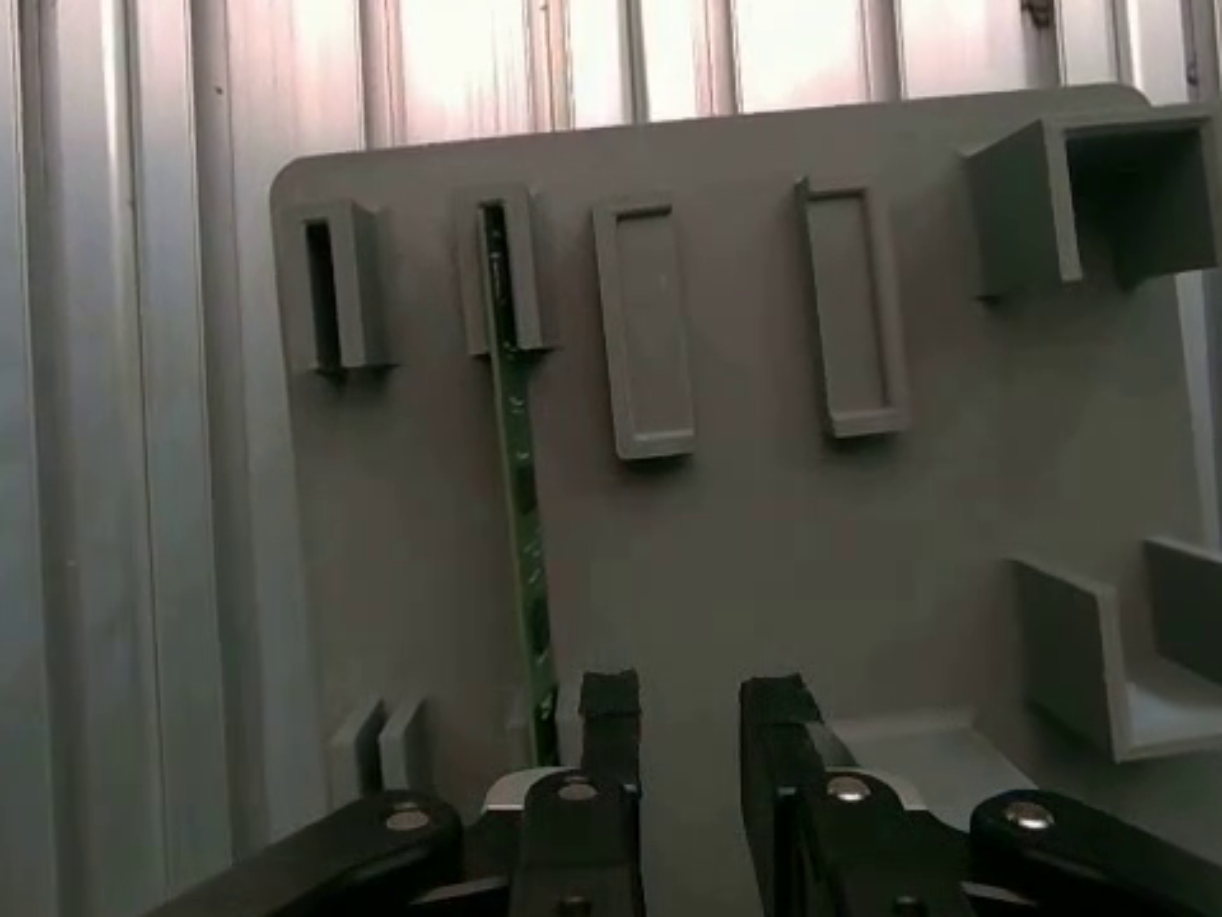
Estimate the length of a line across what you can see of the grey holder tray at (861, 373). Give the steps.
Real size ≈ 20.4 cm
Edges: (307, 559), (1192, 477)
Size in the image = √((1192 − 307)² + (559 − 477)²) = 889 px
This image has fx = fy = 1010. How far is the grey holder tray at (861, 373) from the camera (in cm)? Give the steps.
Distance from the camera = focal length × real size ÷ size in the image = 1010 × 20.4 ÷ 889 = 23.2 cm
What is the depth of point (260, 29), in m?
0.237
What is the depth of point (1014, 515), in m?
0.231
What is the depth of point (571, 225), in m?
0.228
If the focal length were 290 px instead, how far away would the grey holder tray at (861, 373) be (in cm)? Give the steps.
Distance from the camera = focal length × real size ÷ size in the image = 290 × 20.4 ÷ 889 = 6.7 cm
